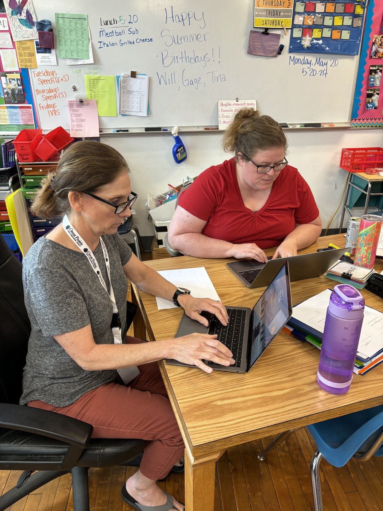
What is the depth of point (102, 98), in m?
2.832
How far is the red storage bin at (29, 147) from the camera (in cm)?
257.6
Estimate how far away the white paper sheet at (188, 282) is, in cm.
137.4
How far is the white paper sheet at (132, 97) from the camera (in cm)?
285.2
